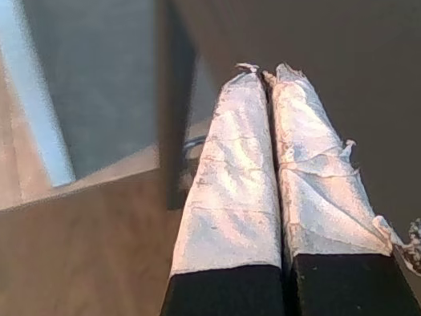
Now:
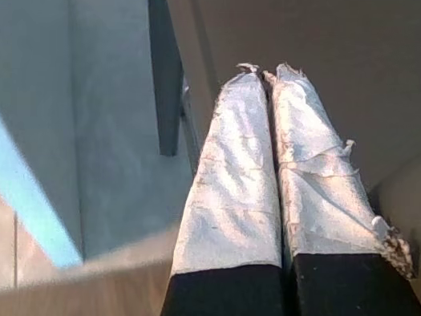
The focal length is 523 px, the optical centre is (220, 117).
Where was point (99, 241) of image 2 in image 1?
[85, 165]
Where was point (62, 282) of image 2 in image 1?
[58, 197]
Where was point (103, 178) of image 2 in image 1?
[84, 120]
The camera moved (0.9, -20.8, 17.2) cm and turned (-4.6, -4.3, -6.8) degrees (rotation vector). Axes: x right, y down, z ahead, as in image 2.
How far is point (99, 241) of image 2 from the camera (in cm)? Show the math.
In image 1: (85, 165)
Lens distortion: small
Without the rotation = (85, 165) rotated by (4.6, 4.3, 6.8) degrees = (124, 109)
Parallax in y = 109 - 241 = -132 px
Pixels from centre = 109 - 117 = -8 px
Depth = (focal length * move down - pixels from centre * move ahead) / parallax = (523 * (-20.8) - (-8) * 17.2) / (-132) = (-10878.4 - (-137.6)) / (-132) = -10740.8 / (-132) = 81.4 cm
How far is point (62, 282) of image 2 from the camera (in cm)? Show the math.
In image 1: (58, 197)
Lens distortion: small
Without the rotation = (58, 197) rotated by (4.6, 4.3, 6.8) degrees = (96, 137)
Parallax in y = 137 - 282 = -145 px
Pixels from centre = 137 - 117 = 20 px
Depth = (focal length * move down - pixels from centre * move ahead) / parallax = (523 * (-20.8) - 20 * 17.2) / (-145) = (-10878.4 - 344) / (-145) = -11222.4 / (-145) = 77.4 cm
